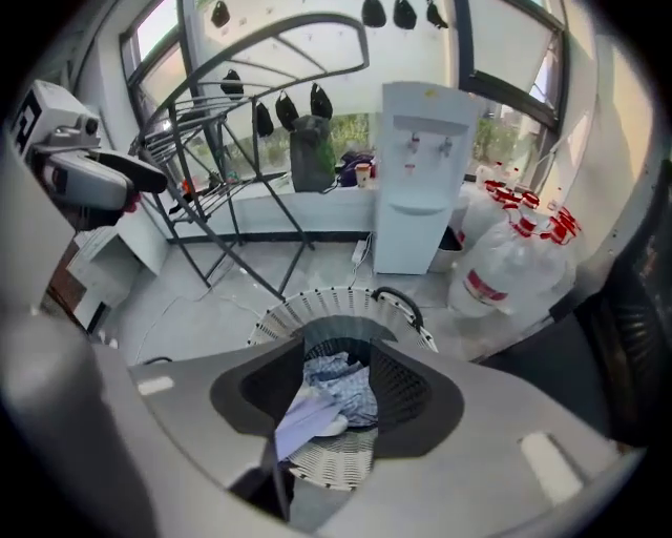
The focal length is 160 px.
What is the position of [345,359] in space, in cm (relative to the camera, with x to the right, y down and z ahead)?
(3.6, 39.1, 58.1)

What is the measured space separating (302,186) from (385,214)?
51.3 centimetres

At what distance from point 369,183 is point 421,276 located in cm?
59.6

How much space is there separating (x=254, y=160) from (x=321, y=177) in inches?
14.17

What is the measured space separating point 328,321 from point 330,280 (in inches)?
16.72

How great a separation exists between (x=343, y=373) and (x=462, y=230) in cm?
90.0

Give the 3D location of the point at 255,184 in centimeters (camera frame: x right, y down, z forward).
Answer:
(-62.3, -60.4, 105.9)

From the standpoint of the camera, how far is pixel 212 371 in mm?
49

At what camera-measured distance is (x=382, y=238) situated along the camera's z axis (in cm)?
67.9

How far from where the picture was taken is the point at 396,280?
0.837 meters

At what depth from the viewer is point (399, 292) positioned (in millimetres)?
284

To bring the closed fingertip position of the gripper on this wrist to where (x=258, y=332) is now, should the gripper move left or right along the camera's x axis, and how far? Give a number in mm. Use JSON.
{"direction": "left", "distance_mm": 179}

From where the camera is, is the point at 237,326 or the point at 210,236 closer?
the point at 210,236

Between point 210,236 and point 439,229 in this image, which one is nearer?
point 210,236

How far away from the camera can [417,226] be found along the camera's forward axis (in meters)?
0.602

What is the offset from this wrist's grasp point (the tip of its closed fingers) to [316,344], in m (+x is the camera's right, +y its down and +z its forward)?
(-0.068, 0.243, 0.433)

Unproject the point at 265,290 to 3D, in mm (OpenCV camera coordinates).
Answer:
(-426, 161, 881)

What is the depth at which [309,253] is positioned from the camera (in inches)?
41.40

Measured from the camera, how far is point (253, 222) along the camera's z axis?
105.2 cm

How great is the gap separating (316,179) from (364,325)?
2.505 ft

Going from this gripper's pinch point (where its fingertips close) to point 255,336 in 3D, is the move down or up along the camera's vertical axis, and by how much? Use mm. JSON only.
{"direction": "down", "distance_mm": 119}

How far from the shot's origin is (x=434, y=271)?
0.828 m

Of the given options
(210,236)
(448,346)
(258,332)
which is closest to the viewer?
(258,332)

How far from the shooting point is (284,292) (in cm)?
87.1

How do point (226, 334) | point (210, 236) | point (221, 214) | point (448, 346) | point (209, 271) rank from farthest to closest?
point (221, 214) > point (209, 271) > point (226, 334) > point (448, 346) > point (210, 236)

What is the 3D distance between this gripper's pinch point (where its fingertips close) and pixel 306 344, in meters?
0.471

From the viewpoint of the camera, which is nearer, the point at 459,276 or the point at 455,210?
the point at 459,276
